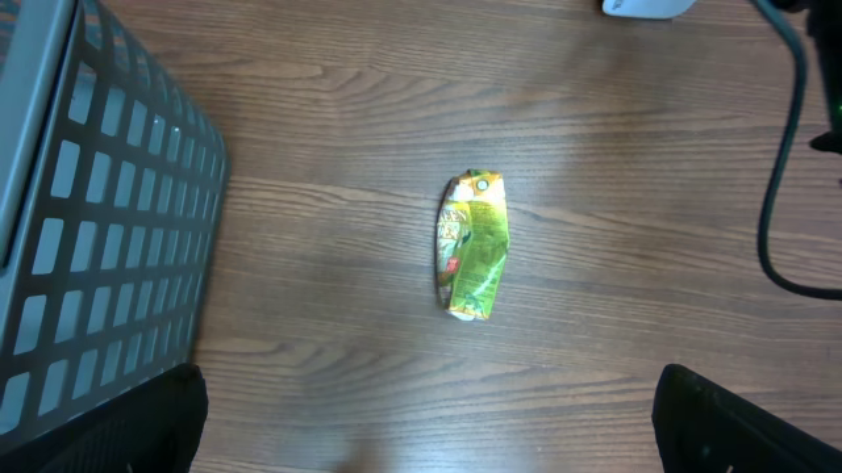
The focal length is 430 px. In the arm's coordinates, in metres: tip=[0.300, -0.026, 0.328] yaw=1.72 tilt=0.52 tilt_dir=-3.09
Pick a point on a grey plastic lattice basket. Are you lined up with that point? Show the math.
Grey plastic lattice basket: at (115, 170)
Spot straight below the gripper: (403, 292)
Offset right in the picture ≈ -0.160 m
Offset up in the picture ≈ 0.078 m
Picture right, in the arm's axes = (cos(yaw), sin(yaw)) = (cos(1.72), sin(1.72)) = (-0.149, 0.989)
Picture up, in the arm's axes = (-sin(yaw), cos(yaw)) = (-0.989, -0.149)
Move = offset right * picture right + offset up * picture up = -0.160 * (-0.149, 0.989) + 0.078 * (-0.989, -0.149) = (-0.053, -0.170) m
Target = tip + move = (0.300, -0.026) + (-0.053, -0.170) = (0.247, -0.196) m
Distance to move = sqrt((-0.053)^2 + (-0.170)^2) = 0.178 m
Lined up (within 0.02 m)? 0.178 >= 0.02, so no
